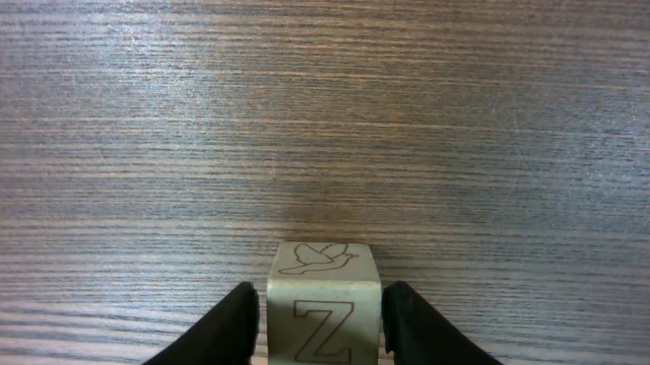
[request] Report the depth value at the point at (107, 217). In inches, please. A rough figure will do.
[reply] 4 inches.
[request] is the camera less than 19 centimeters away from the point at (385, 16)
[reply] Yep.
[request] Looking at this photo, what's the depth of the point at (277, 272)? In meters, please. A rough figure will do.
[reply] 0.09 meters.
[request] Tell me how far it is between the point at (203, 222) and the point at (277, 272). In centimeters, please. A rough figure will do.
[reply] 4 centimeters.
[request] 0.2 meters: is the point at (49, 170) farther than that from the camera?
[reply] Nope.
